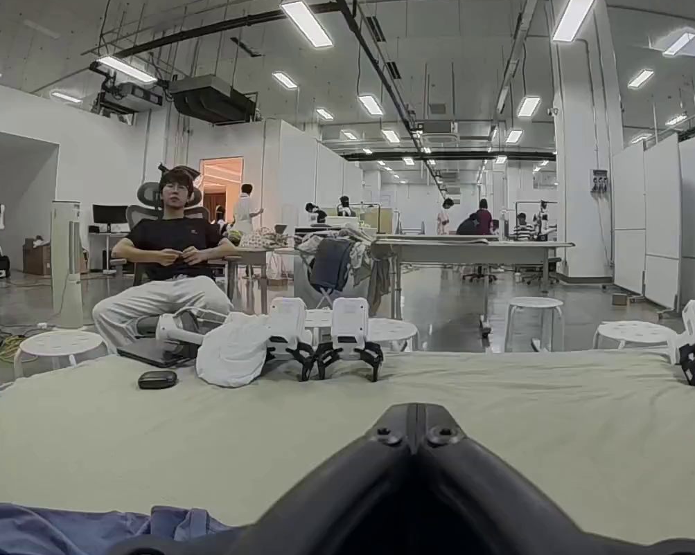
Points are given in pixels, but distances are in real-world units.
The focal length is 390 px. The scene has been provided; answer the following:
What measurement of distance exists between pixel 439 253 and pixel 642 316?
249.6 centimetres

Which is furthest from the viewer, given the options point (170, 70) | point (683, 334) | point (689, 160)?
point (170, 70)

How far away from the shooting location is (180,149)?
7.411 meters

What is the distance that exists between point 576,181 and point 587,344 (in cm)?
377.5

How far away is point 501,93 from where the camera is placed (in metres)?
6.470

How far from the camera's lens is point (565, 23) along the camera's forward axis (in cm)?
349.4

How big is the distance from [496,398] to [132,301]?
1.536 metres

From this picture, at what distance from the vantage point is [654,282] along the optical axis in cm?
334.2

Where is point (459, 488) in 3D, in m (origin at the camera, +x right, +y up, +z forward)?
(0.022, -0.046, 0.075)

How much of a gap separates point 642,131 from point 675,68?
1.555 m

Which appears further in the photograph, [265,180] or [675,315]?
[265,180]

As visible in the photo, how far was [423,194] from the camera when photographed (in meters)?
7.407

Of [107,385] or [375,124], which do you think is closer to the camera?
[107,385]

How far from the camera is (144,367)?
927 mm

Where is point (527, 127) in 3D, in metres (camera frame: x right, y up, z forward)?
(3.426, 2.887, 6.611)

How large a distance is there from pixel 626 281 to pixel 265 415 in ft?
16.762

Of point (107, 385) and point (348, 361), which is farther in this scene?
point (348, 361)

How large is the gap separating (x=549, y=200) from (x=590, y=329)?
168.06 inches

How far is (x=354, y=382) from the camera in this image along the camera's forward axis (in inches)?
34.50

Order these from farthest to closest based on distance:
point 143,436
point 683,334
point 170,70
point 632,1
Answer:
point 170,70, point 632,1, point 683,334, point 143,436

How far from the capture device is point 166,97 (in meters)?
6.826

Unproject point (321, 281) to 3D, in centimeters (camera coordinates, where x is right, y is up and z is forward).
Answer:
(-16.2, -2.5, 240.9)

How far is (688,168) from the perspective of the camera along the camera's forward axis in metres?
2.727
